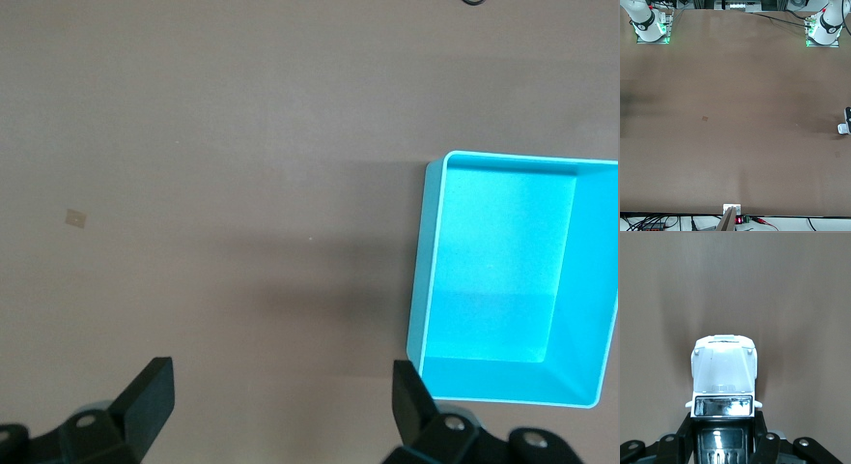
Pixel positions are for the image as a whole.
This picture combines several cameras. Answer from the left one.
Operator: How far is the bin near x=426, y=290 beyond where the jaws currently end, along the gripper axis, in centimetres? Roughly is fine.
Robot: 32 centimetres
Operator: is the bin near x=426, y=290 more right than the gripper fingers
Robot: Yes
